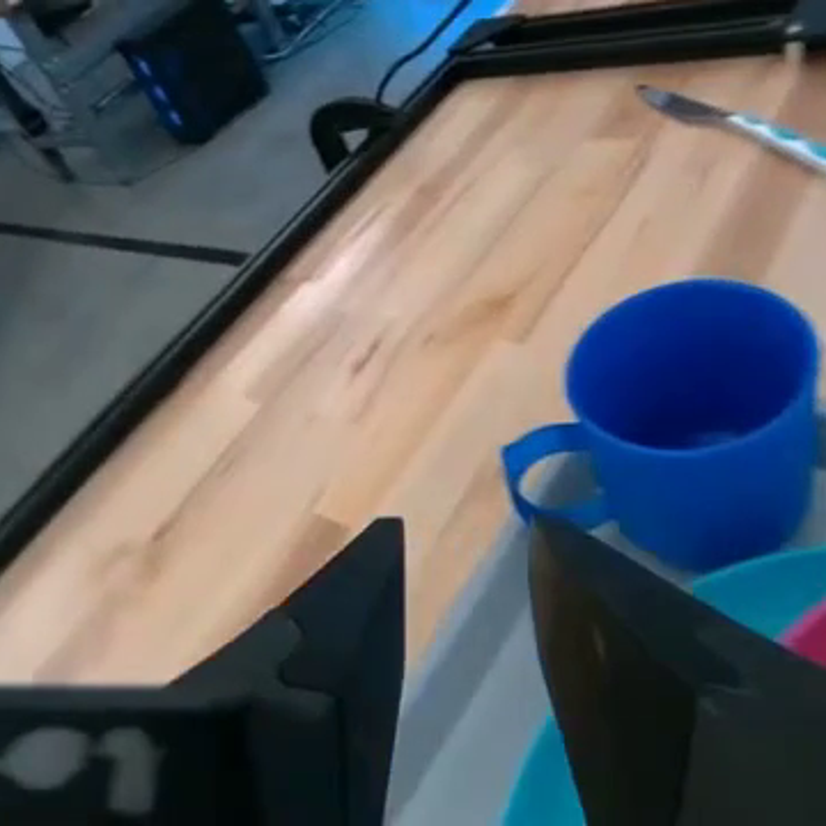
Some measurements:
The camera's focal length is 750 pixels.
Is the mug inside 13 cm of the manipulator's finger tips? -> nope
